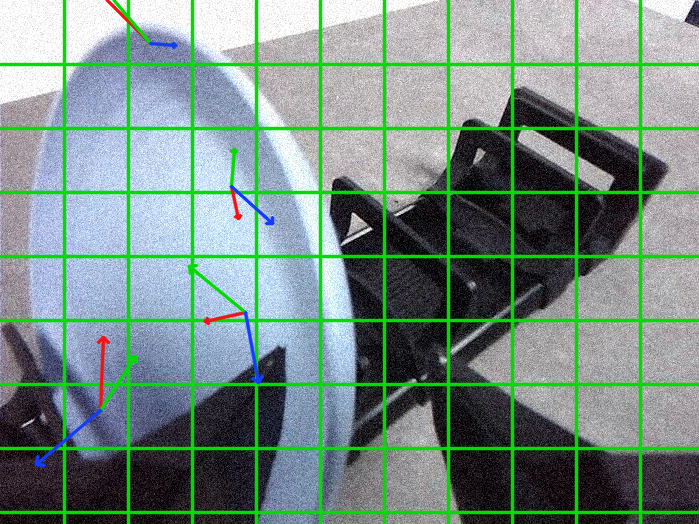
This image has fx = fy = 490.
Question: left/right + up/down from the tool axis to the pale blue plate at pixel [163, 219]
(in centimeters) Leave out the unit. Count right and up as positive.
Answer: (-7.9, 1.8)

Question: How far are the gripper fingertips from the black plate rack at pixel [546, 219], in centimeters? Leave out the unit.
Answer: 25.1

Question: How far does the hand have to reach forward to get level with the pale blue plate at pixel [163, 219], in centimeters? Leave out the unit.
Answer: 8.0

